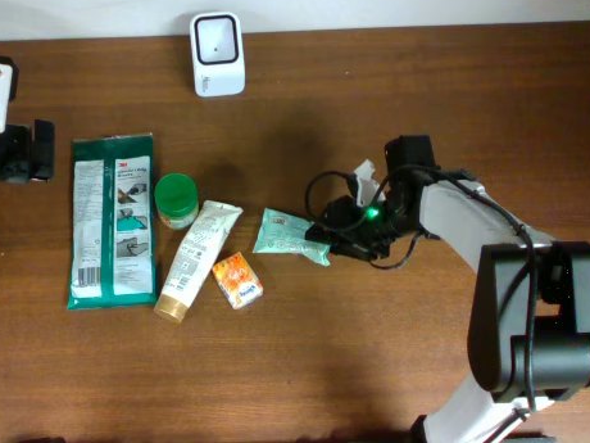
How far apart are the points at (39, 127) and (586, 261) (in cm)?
54.1
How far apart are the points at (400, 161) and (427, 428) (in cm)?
33.4
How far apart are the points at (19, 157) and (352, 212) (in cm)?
45.7
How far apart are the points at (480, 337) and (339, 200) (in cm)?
35.6
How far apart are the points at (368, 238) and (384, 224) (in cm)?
3.7
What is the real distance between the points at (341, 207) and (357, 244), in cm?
5.7
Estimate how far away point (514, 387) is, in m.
0.482
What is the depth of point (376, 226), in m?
0.800
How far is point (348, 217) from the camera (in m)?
0.824
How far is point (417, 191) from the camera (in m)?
0.683
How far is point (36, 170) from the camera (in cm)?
65.4
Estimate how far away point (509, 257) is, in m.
0.482
